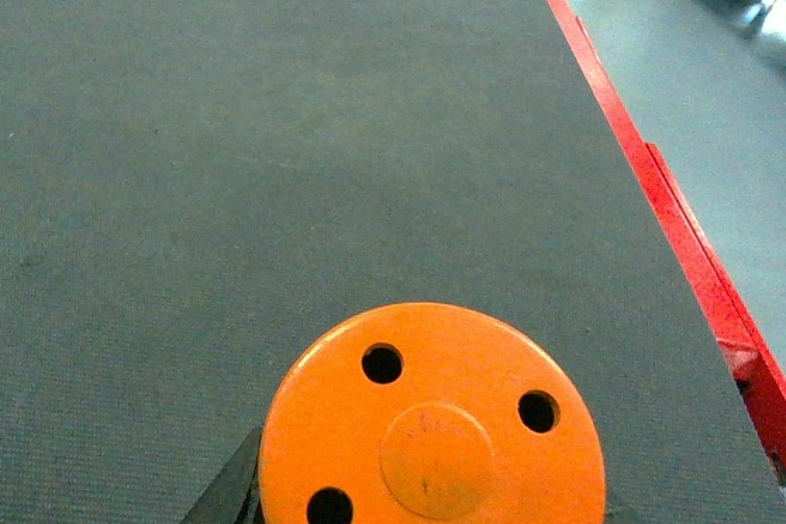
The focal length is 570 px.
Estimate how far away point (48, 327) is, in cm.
26.3
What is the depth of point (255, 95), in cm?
42.7
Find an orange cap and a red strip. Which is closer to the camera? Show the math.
Orange cap: at (433, 458), depth ≈ 7.1 cm
Red strip: at (688, 255), depth ≈ 38.9 cm
Comparison: 7.1 < 38.9
Closer: orange cap
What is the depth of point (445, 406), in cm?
7.2
